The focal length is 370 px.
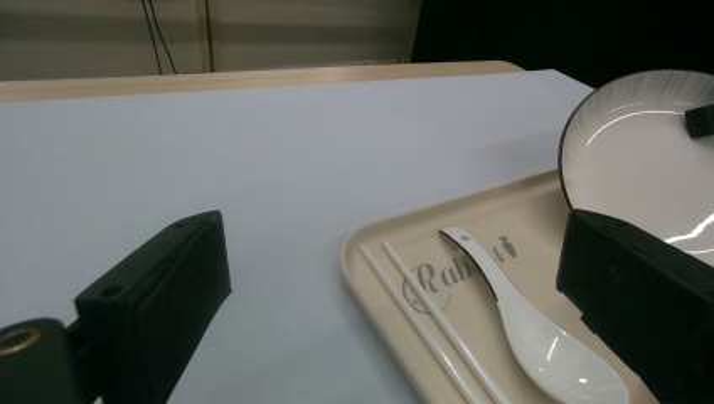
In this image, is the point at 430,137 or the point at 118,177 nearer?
the point at 118,177

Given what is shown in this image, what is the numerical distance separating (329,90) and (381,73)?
0.532 ft

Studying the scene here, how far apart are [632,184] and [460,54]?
1.327m

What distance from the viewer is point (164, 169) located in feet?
0.859

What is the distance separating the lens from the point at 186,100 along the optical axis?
33.9 cm

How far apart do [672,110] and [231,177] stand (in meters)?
0.358

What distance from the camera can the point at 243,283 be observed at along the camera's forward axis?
0.658ft

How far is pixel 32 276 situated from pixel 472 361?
0.225 meters

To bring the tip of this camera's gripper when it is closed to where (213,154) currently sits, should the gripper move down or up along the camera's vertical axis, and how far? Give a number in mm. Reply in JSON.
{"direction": "up", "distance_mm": 45}

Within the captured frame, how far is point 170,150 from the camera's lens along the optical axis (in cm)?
28.0

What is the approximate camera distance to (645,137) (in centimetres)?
29.8

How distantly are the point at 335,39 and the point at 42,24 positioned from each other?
3.279ft

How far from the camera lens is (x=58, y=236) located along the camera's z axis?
8.03 inches

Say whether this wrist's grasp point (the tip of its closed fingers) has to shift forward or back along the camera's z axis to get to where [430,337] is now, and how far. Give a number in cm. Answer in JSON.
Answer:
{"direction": "forward", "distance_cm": 7.3}

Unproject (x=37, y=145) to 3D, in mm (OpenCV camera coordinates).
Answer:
(-227, -40, 258)

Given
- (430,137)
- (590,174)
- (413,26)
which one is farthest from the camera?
(413,26)

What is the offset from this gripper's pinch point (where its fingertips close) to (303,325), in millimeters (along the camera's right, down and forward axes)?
(-37, 56, 74)

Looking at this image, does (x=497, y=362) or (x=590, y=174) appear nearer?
(x=497, y=362)

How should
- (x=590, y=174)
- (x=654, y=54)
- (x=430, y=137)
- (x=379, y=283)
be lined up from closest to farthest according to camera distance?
(x=379, y=283) < (x=590, y=174) < (x=430, y=137) < (x=654, y=54)

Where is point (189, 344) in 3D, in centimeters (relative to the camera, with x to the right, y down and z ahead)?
(-3.2, 2.7, 6.9)

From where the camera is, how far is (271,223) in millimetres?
240

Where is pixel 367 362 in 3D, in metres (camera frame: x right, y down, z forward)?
(0.005, 0.079, 0.178)

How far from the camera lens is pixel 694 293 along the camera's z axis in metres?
0.060

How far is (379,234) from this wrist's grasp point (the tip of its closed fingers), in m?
0.128

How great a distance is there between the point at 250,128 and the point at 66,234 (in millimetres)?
160

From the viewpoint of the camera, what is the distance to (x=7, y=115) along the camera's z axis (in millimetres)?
277

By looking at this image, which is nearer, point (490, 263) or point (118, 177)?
point (490, 263)
